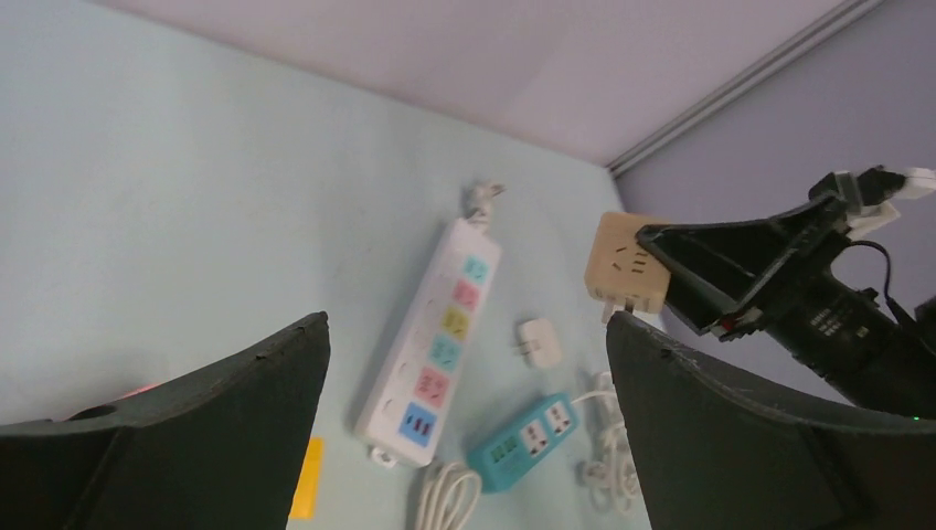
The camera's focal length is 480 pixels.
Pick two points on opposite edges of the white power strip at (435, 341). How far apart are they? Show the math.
Real size ≈ 7.5 cm
Opposite edges: (402, 326), (462, 353)
Apparent size = sqrt((462 - 402)^2 + (353 - 326)^2) = 66 px
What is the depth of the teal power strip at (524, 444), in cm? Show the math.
Real size ≈ 5.5 cm
Opposite edges: (510, 424), (538, 462)
Apparent size = sqrt((538 - 510)^2 + (462 - 424)^2) = 47 px
Distance from the camera = focal length * real size / apparent size = 480 * 5.5 / 47 = 56.2 cm
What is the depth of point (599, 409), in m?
0.671
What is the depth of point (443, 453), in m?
0.506
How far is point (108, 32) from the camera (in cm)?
46.9
